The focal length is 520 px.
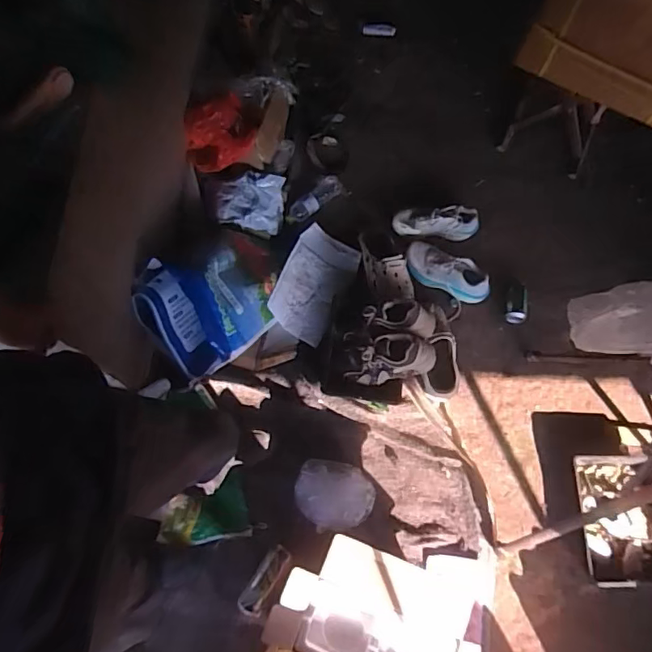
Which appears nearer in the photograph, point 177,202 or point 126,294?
point 126,294

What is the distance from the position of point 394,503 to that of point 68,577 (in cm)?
103.4

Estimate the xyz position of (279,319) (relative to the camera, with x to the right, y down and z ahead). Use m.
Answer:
(-0.134, -0.017, 1.504)

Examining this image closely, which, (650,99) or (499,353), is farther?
(499,353)

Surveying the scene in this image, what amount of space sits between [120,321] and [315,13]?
145.7 cm

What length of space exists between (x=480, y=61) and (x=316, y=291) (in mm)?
931

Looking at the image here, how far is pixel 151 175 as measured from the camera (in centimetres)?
131.1

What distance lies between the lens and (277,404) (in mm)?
1451

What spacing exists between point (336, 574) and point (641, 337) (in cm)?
76.8

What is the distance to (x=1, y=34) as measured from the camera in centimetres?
101.7

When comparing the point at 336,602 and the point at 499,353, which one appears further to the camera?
the point at 499,353

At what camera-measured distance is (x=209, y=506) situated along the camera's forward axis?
1.348 metres

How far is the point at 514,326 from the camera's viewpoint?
1580mm

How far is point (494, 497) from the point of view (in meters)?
1.411

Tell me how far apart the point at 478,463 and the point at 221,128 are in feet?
3.992

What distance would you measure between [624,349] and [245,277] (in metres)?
0.937

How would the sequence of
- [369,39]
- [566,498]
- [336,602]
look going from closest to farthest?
[336,602] < [566,498] < [369,39]

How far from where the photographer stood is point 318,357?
59.07 inches

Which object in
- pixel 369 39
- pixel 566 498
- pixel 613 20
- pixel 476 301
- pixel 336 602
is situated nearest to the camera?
pixel 336 602

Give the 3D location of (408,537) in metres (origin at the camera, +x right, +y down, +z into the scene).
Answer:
(0.215, 0.549, 1.359)

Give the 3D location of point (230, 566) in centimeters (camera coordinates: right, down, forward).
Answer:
(-23.7, 59.5, 129.6)

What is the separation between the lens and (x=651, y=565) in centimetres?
132.8

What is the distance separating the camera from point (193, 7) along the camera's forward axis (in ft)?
4.528
